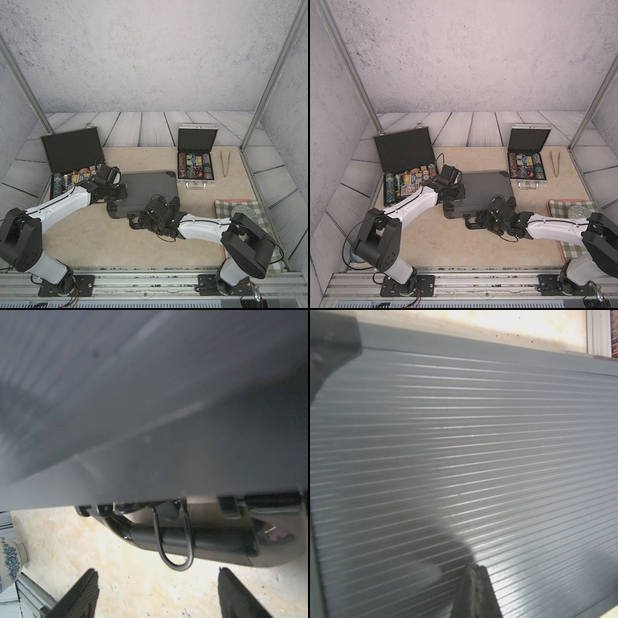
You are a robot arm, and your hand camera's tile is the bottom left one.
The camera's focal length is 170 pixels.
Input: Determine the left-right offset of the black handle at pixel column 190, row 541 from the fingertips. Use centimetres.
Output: right 1.7
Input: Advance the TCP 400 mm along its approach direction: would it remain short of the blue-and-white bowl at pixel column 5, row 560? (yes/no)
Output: no
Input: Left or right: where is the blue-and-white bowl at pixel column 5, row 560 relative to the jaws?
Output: left
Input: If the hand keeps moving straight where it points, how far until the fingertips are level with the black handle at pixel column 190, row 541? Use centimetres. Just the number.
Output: 1.3
